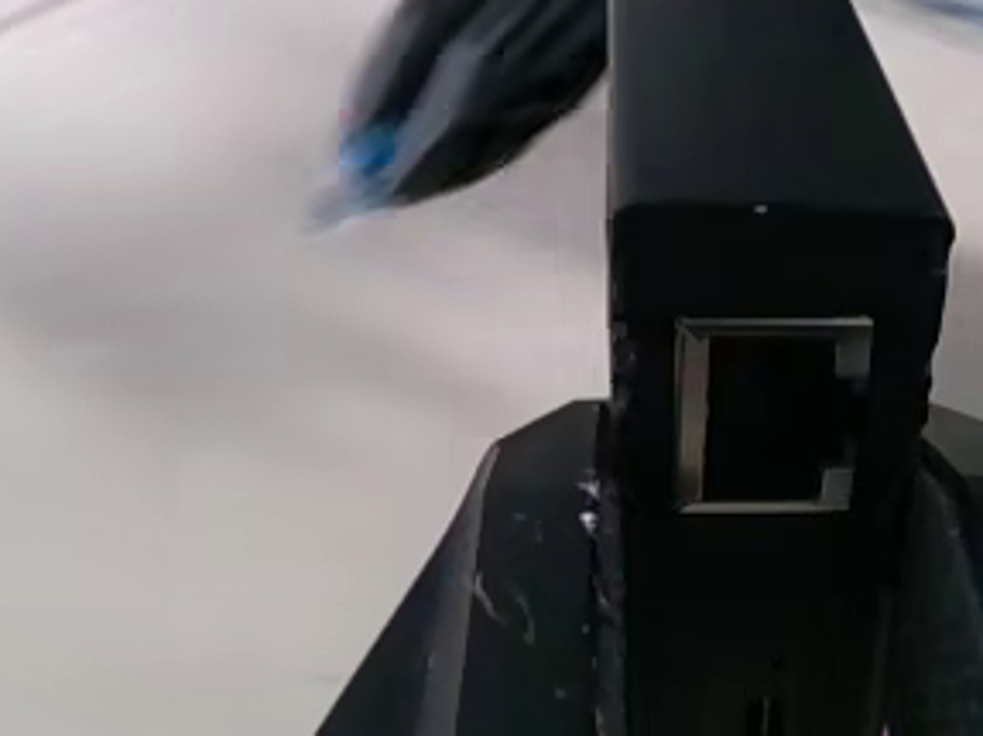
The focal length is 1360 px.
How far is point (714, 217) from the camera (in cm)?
7.8
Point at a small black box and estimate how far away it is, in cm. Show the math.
Pixel: (765, 330)
Edge pixels: (611, 413), (923, 415)
Apparent span = √((923 - 611)² + (415 - 413)²) = 312 px
True span ≈ 1.9 cm
Depth = focal length · true span / apparent span = 1360 · 1.9 / 312 = 8.3 cm
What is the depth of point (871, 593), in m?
0.086
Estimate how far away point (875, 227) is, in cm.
7.8
